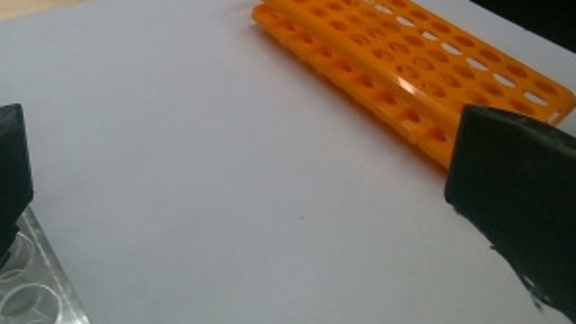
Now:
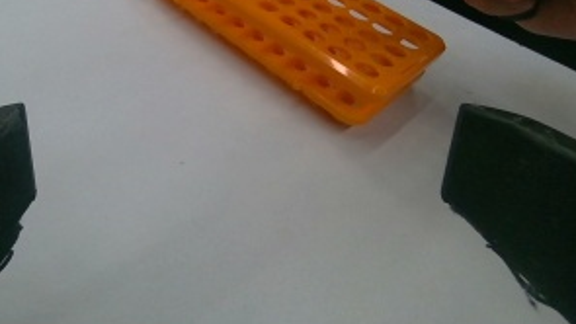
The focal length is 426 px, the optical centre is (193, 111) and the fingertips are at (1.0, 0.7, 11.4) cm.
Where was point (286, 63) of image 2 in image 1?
[398, 113]
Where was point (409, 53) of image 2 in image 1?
[538, 110]
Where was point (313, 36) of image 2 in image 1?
[429, 86]
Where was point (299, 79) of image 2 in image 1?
[414, 131]
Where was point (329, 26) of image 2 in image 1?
[446, 76]
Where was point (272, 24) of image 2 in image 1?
[383, 70]
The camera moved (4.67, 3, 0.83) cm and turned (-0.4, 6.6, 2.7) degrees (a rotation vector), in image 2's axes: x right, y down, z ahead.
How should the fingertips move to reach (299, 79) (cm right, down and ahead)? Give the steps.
Same point in image 1: (414, 131)
Lens distortion: small
With the camera's turn undone = (414, 131) rotated by (0.4, -6.6, -2.7) degrees = (356, 118)
Parallax in x = 356 - 299 = 57 px
Pixels from centre = 356 - 193 = 163 px
Depth = (focal length * move right - pixels from centre * move ahead) / parallax = (426 * 4.67 - 163 * 0.83) / 57 = (1989.42 - 135.29) / 57 = 1854.13 / 57 = 32.5 cm
Right of the camera = (x - centre x) * depth / focal length = (299 - 193) * 32.5 / 426 = 8.1 cm
Down from the camera = (y - centre y) * depth / focal length = (79 - 111) * 32.5 / 426 = -2.4 cm
From the fingertips = (right, down, depth) - fingertips = (8.1, -2.4, 32.5) - (1.0, 0.7, 11.4) = (7.1, -3.1, 21.1) cm
If I closed now, would that point be between the fingertips? no
